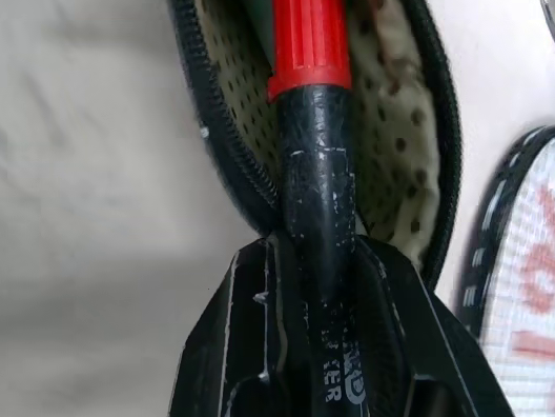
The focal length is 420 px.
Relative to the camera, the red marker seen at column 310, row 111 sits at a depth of 9.0cm.
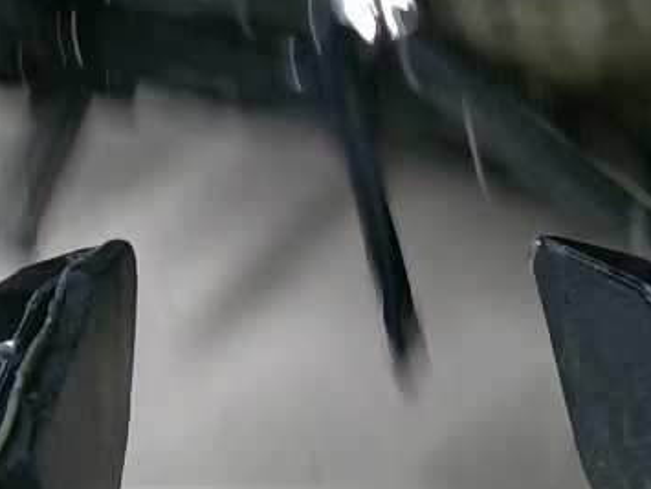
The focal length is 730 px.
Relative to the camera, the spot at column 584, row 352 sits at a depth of 9.2cm.
